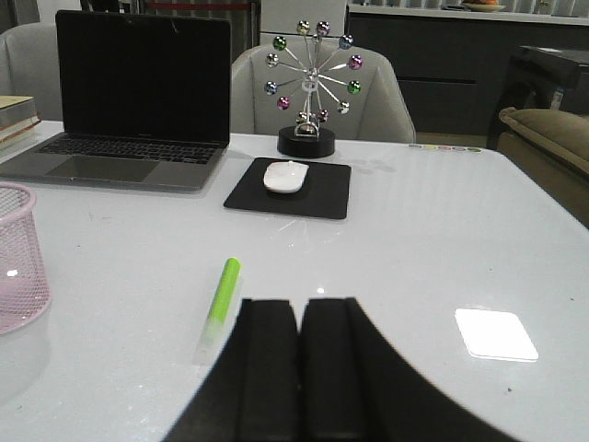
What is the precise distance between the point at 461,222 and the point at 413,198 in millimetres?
85

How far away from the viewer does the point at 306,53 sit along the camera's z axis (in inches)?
42.36

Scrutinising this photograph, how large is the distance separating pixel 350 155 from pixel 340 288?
16.48 inches

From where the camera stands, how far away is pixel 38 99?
1166 mm

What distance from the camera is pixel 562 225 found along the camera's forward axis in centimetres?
60.0

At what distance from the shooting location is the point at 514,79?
2057 millimetres

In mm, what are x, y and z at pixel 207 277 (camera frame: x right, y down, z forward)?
(-84, 67, 452)

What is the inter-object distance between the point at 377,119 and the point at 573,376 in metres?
0.720

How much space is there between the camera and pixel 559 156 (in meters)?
1.302

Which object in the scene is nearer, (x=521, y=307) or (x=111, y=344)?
(x=111, y=344)

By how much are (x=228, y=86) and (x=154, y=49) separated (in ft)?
0.454

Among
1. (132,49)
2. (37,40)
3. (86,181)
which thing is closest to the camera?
(86,181)

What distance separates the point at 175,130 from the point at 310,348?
76.6 cm

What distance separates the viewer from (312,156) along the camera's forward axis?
0.794 metres

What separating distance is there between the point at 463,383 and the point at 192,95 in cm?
63.5

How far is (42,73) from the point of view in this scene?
116.0 cm

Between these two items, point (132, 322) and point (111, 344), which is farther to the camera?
point (132, 322)

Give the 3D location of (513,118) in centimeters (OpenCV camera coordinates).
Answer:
(78.1, -32.4, 161.1)

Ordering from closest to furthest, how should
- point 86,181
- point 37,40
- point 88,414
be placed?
1. point 88,414
2. point 86,181
3. point 37,40

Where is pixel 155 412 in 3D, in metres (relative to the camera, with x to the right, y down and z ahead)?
(-0.091, 0.136, 0.307)

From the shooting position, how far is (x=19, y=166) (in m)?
0.666

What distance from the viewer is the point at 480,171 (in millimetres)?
773

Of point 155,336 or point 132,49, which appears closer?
point 155,336
